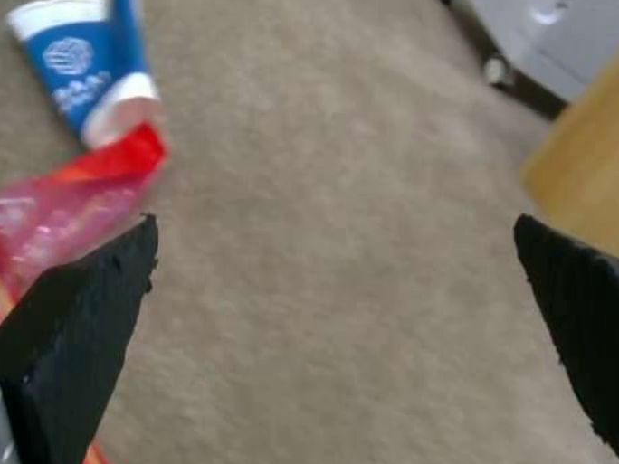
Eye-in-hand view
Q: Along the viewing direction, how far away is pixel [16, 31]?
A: 306 mm.
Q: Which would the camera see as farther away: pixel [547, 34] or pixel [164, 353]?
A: Pixel [547, 34].
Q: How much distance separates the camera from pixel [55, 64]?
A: 300 mm.
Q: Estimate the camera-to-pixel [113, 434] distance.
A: 222 mm.
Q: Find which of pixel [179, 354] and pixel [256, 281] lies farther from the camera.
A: Pixel [256, 281].
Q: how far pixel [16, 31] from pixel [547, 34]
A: 873 mm.
